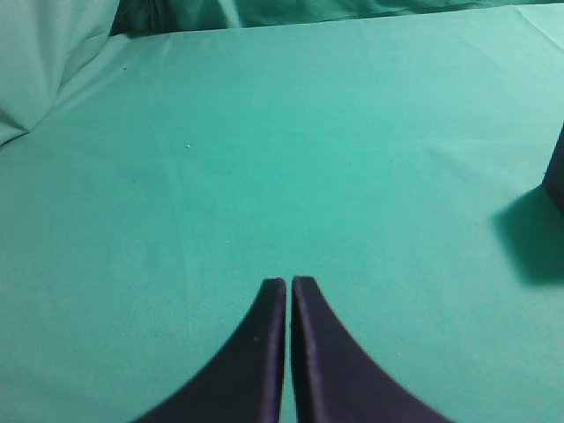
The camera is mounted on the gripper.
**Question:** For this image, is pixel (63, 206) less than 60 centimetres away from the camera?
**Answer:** yes

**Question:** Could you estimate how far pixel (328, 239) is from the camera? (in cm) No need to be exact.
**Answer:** 31 centimetres

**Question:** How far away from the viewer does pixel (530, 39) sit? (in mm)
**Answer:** 547 millimetres

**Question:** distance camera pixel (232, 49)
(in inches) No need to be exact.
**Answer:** 24 inches

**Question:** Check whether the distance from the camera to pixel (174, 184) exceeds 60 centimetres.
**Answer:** no

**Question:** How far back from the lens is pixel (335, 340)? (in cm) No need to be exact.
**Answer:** 8 centimetres

